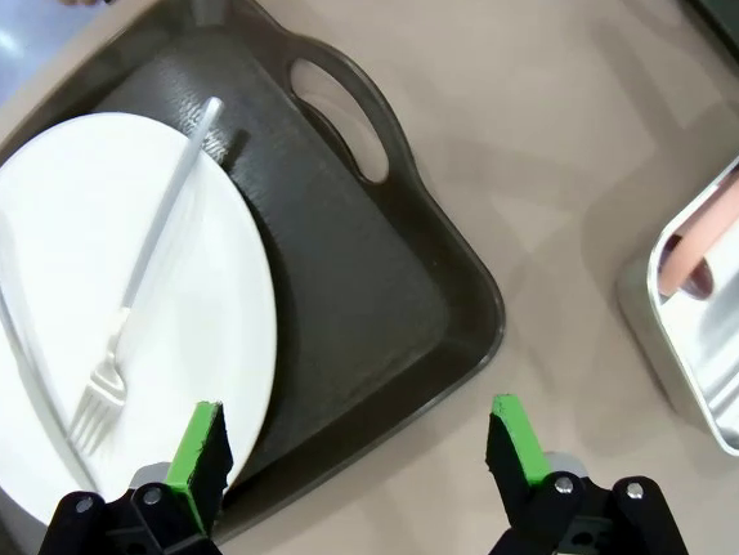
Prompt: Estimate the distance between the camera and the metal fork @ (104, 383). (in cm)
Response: ~24.7 centimeters

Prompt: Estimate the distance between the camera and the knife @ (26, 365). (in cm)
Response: ~25.1 centimeters

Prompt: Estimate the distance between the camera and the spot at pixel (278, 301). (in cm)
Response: ~24.6 centimeters

